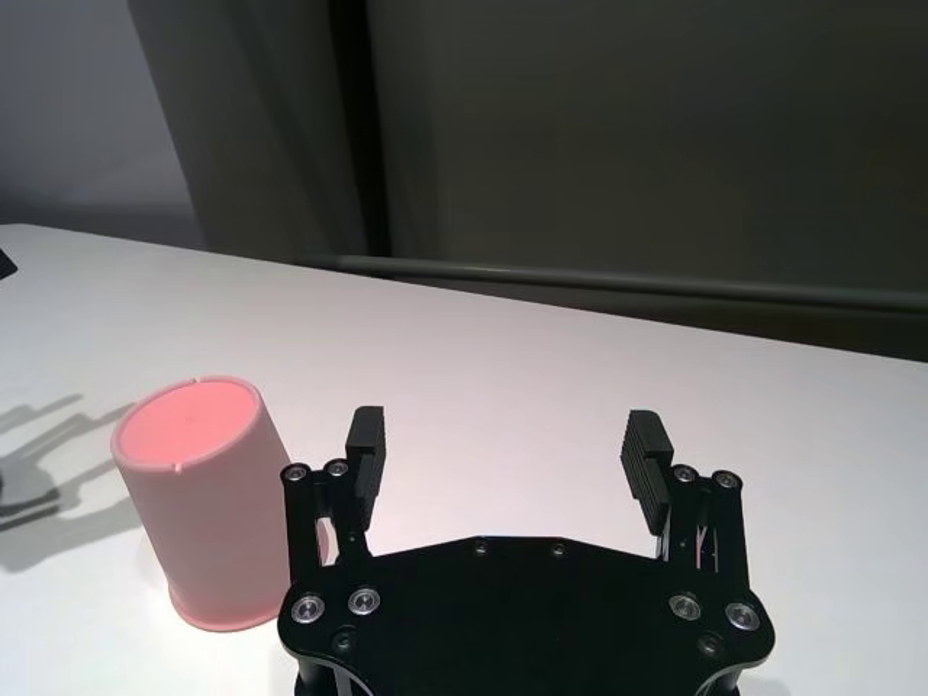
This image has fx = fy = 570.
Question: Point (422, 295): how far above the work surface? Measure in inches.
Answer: 0.0 in

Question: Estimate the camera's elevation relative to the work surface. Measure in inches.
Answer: 8.3 in

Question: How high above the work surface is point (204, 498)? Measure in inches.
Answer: 2.8 in

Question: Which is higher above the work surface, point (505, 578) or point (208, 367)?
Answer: point (505, 578)

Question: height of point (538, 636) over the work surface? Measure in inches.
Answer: 4.6 in

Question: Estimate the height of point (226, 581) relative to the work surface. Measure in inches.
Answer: 1.3 in

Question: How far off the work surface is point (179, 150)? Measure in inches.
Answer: 3.0 in

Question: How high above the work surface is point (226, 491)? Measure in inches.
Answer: 2.8 in

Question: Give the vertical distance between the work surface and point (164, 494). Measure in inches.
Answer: 3.0 in

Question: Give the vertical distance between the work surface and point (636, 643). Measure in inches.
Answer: 4.5 in

